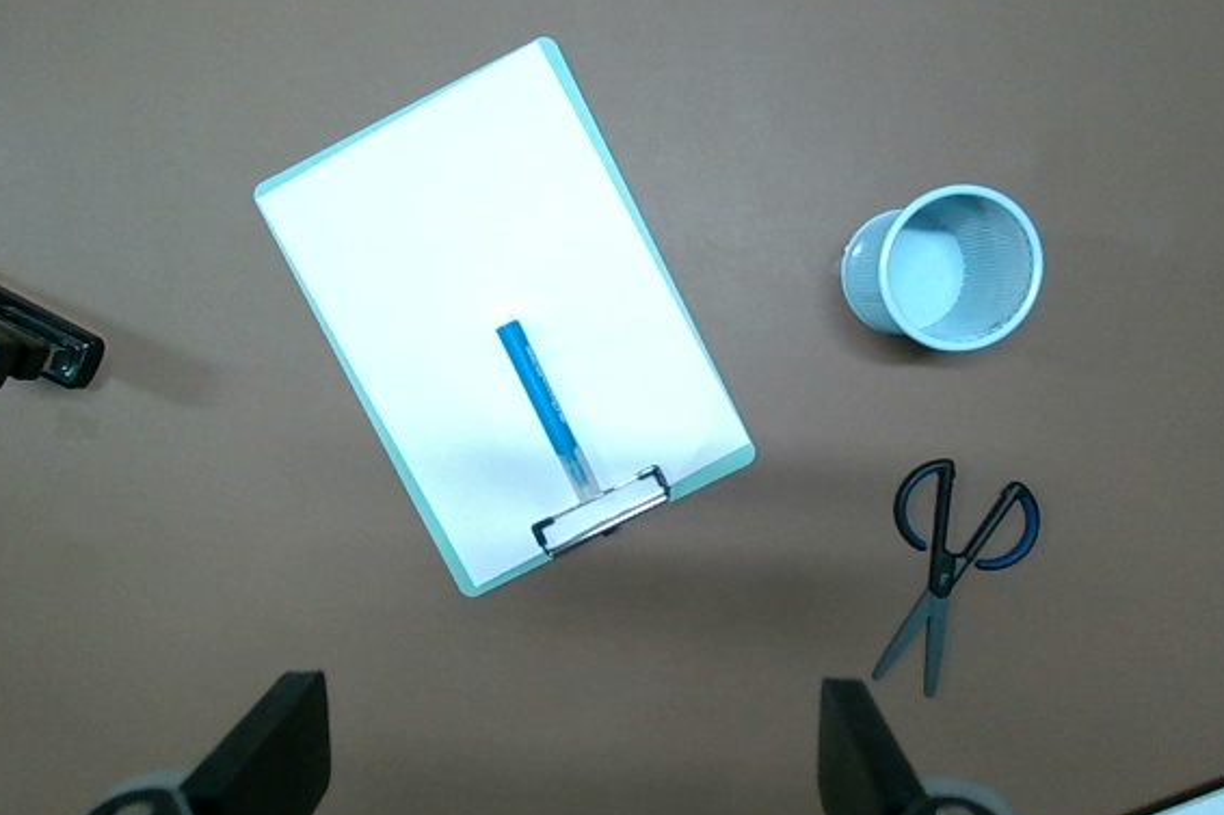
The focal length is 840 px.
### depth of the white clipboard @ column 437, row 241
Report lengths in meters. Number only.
0.550

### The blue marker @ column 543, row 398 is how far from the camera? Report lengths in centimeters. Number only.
54.3

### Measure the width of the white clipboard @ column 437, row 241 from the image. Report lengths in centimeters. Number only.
22.2

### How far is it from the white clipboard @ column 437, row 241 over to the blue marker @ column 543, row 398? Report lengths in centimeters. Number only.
12.6

